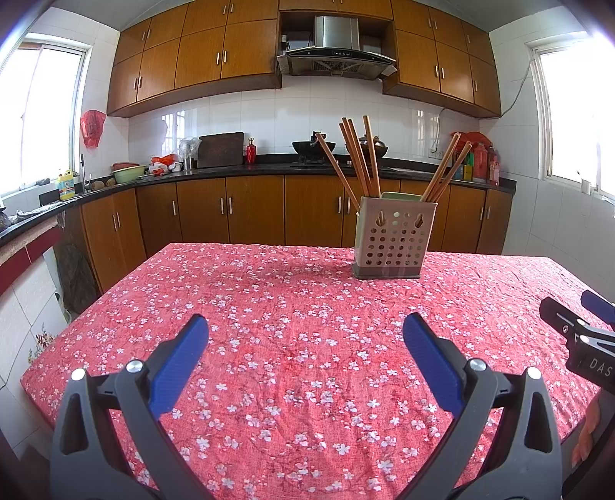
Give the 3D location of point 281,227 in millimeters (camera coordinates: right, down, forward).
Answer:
(-167, -156, 1560)

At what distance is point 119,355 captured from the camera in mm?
200

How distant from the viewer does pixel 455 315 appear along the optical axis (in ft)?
0.973

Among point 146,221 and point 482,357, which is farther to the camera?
point 146,221

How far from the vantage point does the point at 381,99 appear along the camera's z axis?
172.5 cm

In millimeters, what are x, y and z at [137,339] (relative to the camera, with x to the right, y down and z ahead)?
(-220, 114, 233)

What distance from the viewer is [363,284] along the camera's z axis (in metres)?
0.390

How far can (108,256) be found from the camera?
1156 mm

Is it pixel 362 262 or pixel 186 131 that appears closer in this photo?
pixel 362 262

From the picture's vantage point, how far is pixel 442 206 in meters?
1.503

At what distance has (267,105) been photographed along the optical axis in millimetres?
1750

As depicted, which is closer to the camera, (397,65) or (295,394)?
(295,394)

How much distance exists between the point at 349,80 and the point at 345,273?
2003mm

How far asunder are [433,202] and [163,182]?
1.679m

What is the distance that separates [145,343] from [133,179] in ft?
6.916

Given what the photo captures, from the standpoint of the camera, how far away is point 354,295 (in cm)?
36.0

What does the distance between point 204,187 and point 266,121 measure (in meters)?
0.852
